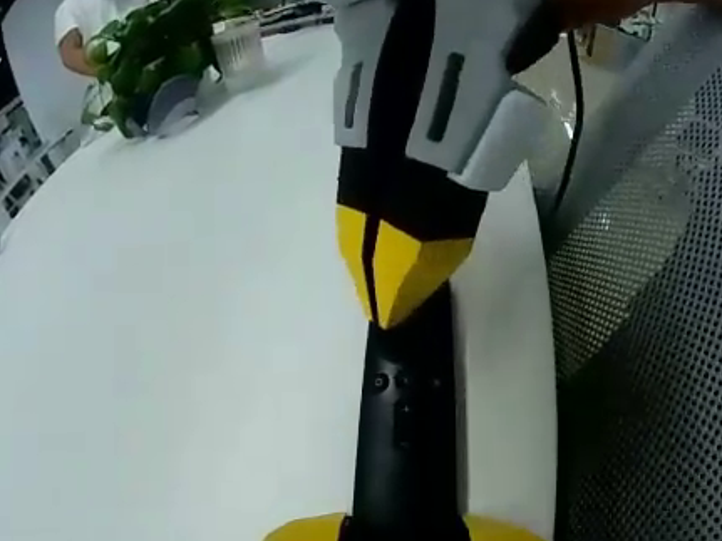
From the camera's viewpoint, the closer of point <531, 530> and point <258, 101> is point <531, 530>.
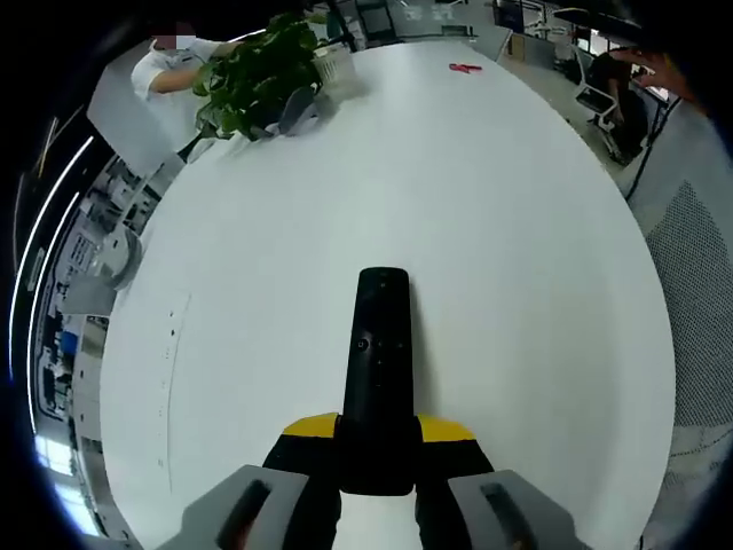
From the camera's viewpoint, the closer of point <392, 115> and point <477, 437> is point <477, 437>.
